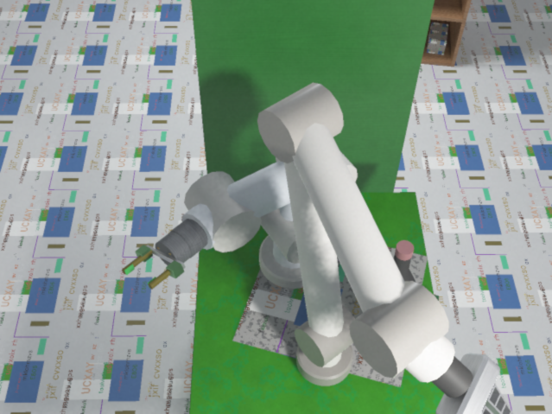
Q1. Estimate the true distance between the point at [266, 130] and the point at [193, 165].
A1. 5.7 feet.

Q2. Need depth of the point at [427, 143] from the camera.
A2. 9.2 feet.

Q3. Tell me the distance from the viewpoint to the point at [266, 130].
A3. 3.4 feet.

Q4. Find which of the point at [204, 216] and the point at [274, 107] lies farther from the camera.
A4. The point at [204, 216].

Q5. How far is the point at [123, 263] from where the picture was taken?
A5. 8.0 feet.

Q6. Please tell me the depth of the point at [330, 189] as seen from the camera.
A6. 3.1 feet.

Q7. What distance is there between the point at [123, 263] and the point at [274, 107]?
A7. 5.1 feet.

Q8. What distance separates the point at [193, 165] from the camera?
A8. 9.0 feet.

